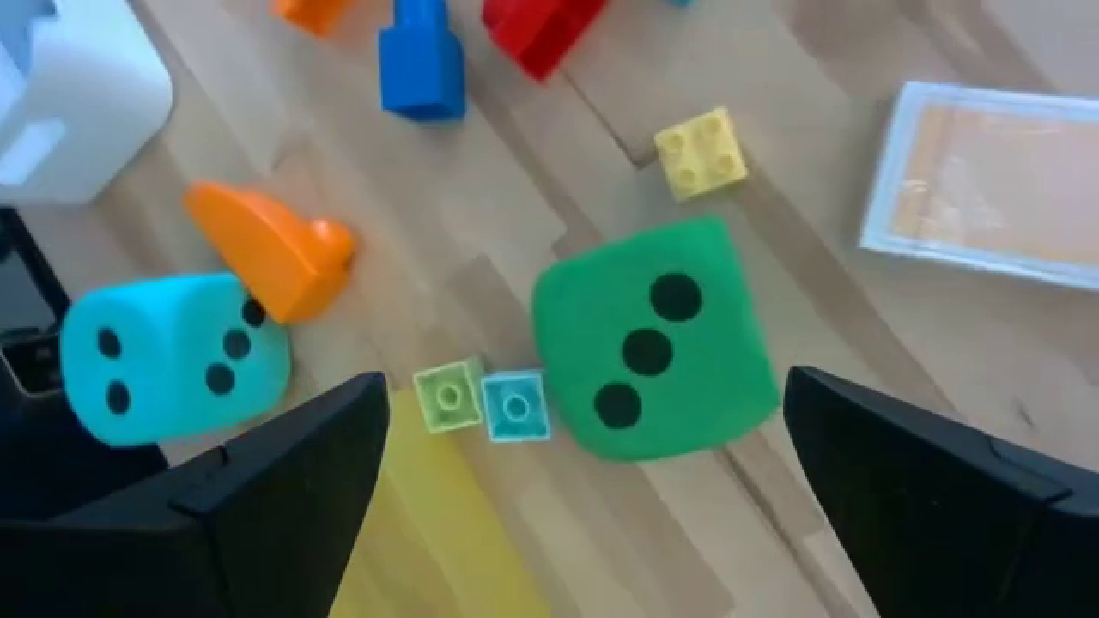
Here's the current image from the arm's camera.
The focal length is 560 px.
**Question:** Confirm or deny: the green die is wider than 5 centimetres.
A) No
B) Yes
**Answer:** B

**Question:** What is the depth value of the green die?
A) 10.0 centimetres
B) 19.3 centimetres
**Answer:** B

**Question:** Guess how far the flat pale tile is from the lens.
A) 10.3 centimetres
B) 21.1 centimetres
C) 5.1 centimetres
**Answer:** B

